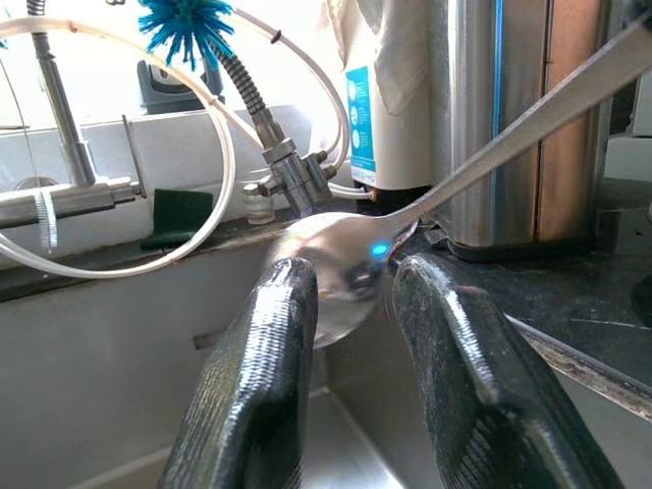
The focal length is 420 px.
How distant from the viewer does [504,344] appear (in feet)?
0.207

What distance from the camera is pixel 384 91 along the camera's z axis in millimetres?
352

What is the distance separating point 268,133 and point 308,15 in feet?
0.682

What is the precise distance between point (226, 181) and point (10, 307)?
22.6 centimetres

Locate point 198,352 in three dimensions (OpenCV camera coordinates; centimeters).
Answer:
(-14.2, 11.7, 43.7)

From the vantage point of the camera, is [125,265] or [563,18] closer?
[563,18]

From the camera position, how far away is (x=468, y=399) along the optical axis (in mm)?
61

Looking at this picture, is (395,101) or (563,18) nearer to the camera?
(563,18)

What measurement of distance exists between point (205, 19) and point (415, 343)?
0.818 feet

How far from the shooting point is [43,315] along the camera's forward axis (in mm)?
368

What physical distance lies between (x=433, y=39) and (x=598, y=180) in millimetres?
161

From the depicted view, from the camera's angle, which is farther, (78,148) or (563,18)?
(78,148)

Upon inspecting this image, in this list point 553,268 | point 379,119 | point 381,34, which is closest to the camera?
point 553,268

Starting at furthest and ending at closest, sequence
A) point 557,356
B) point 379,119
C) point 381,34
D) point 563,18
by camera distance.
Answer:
point 379,119 → point 381,34 → point 563,18 → point 557,356

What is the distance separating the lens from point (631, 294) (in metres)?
0.238

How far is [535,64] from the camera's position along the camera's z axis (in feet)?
0.860

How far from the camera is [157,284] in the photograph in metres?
0.403

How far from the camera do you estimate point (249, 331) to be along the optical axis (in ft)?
0.214

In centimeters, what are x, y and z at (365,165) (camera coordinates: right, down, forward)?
(3.8, -8.6, 44.2)

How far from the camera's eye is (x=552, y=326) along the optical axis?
21.5cm

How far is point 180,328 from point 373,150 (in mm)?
273

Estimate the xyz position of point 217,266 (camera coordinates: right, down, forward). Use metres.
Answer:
(-0.118, 0.023, 0.424)

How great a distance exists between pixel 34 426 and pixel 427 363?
1.499 feet
